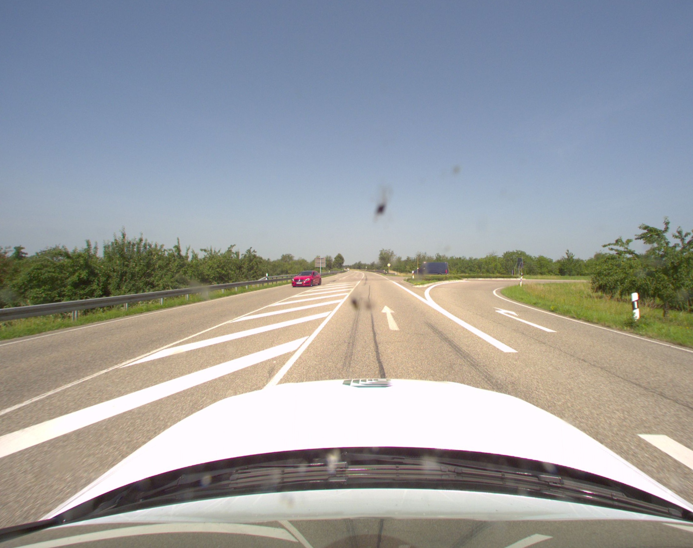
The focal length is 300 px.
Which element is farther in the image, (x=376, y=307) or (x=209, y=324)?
(x=376, y=307)

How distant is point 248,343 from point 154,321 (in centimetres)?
537

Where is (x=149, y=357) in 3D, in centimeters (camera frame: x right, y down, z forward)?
(-353, 148, 559)

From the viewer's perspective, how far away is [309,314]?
10398 mm

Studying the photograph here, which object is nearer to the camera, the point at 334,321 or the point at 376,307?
the point at 334,321

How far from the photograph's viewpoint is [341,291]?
20.7 metres

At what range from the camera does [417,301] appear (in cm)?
1413

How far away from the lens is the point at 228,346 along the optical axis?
20.5 feet

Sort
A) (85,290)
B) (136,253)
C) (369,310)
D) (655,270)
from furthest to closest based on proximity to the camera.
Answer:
(136,253) → (85,290) → (655,270) → (369,310)

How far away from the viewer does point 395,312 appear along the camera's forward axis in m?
10.5

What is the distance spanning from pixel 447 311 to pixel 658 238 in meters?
14.3

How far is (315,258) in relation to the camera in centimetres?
6791

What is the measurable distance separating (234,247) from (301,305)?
28.3m

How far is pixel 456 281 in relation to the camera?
31.3 m

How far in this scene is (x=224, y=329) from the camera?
818 cm

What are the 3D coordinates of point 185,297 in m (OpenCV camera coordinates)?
(-8.30, 1.19, 15.91)

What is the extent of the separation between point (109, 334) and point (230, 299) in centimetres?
938

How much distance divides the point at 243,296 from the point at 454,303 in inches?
495

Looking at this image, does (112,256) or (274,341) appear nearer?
(274,341)

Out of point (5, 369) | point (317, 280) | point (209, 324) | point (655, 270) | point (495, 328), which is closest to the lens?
point (5, 369)

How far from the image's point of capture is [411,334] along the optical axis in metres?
6.88

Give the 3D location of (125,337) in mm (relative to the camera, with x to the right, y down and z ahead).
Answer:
(-5306, 1502, 7516)

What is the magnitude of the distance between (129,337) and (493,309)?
1175 cm
